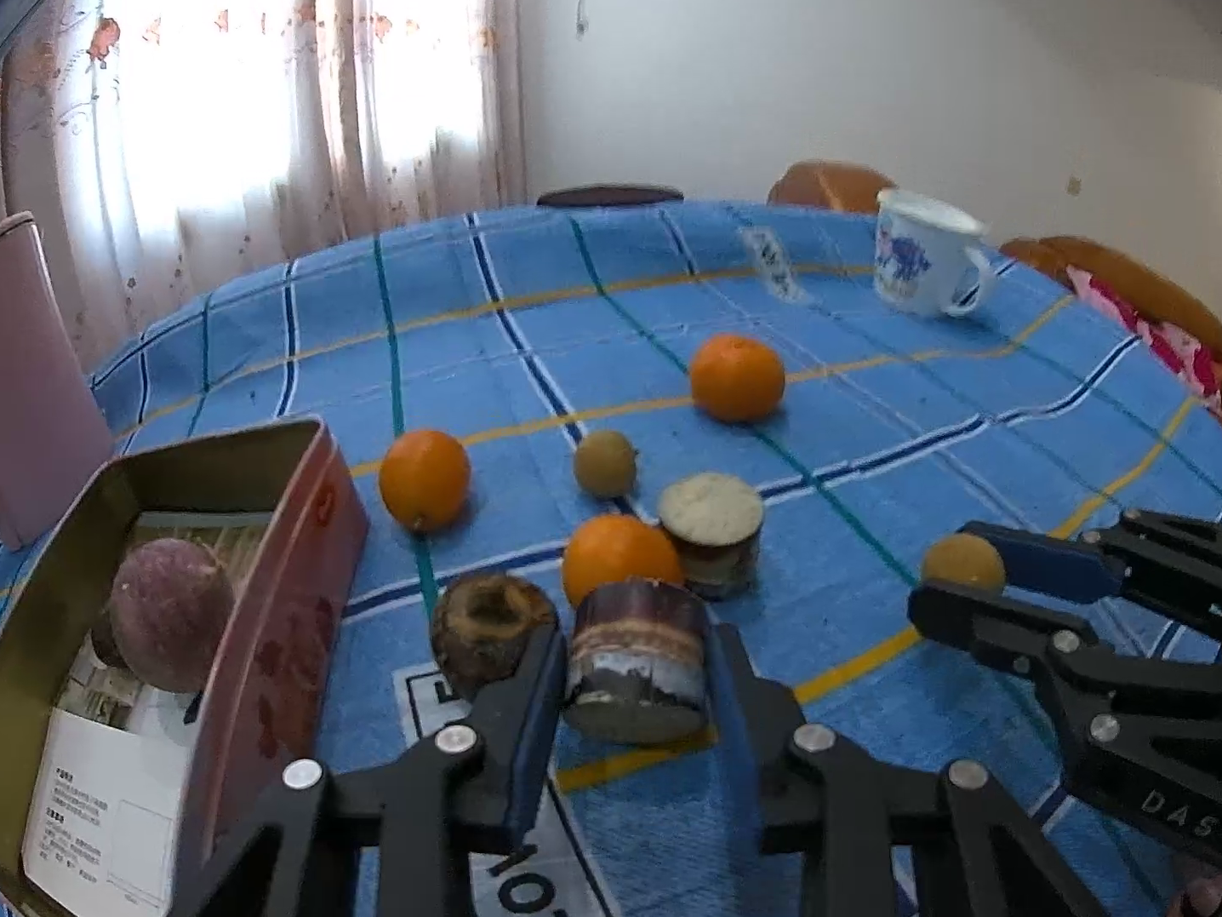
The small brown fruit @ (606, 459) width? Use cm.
2.3 centimetres
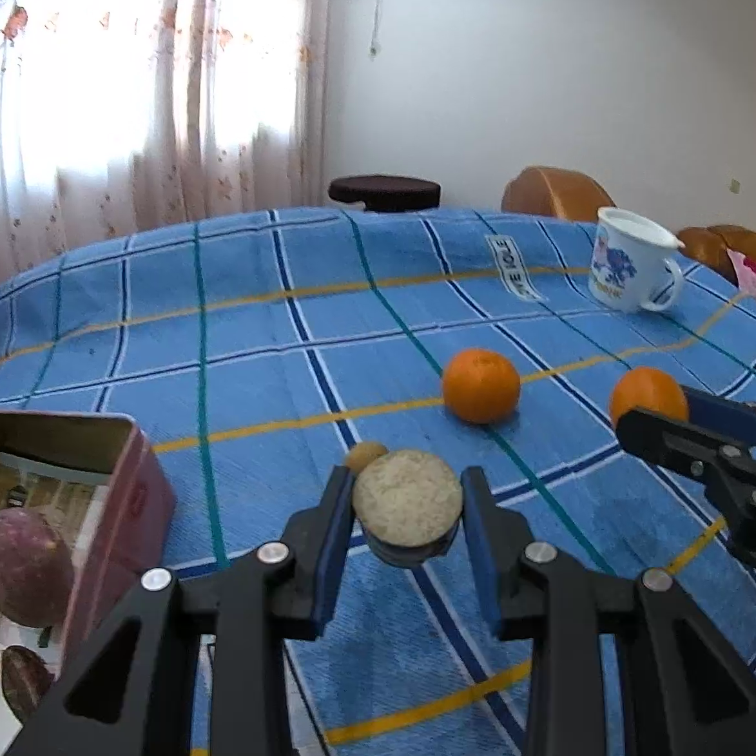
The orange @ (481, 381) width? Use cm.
4.6 centimetres
